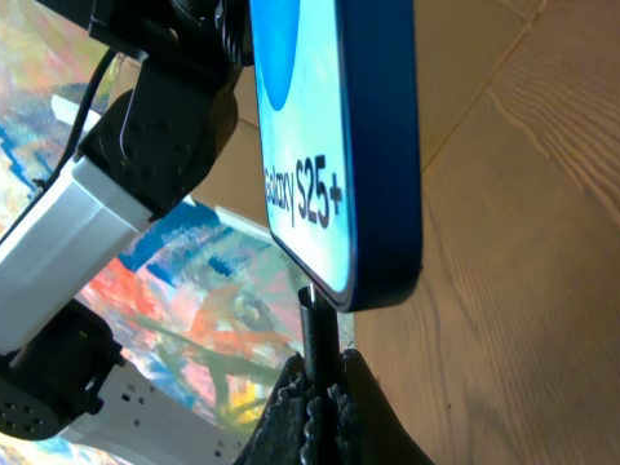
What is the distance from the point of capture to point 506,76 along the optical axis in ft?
2.212

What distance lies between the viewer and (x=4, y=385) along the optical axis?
0.959 ft

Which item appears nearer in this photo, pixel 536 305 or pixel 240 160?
pixel 536 305

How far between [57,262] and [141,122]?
117 millimetres

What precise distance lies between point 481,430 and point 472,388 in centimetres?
4.8

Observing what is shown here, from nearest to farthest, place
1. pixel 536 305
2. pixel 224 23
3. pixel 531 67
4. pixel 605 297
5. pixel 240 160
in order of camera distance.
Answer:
pixel 224 23 < pixel 605 297 < pixel 536 305 < pixel 531 67 < pixel 240 160

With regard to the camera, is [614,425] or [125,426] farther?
[125,426]

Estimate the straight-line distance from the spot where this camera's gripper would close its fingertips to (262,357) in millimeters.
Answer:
1164

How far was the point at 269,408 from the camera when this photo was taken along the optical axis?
0.070m

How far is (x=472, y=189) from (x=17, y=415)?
590 mm

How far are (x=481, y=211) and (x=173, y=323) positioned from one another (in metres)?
0.897

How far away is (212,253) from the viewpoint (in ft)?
3.348

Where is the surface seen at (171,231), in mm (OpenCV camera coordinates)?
(-329, -2, 997)

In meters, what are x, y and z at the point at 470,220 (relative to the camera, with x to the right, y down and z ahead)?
(0.227, -0.017, 0.589)

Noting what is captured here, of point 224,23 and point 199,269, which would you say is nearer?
point 224,23

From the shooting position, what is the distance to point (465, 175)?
65.8 cm

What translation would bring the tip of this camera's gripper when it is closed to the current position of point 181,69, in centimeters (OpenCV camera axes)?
(-6.4, -11.5, 11.2)

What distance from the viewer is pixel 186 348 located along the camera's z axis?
121.3cm

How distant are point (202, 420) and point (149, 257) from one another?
2.347ft

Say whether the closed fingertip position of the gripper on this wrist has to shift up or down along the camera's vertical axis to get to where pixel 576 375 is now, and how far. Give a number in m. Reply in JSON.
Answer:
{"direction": "down", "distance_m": 0.082}

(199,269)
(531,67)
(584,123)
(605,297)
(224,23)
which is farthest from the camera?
(199,269)

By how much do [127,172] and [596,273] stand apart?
0.381m

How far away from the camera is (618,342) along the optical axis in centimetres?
31.7

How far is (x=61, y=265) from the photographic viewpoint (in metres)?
0.262

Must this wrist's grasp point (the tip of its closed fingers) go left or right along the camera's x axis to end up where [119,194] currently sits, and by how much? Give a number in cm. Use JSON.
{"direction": "left", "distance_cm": 10.7}

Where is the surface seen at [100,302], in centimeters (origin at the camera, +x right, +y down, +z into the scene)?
(-57.3, 19.2, 114.3)

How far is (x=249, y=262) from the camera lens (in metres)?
1.025
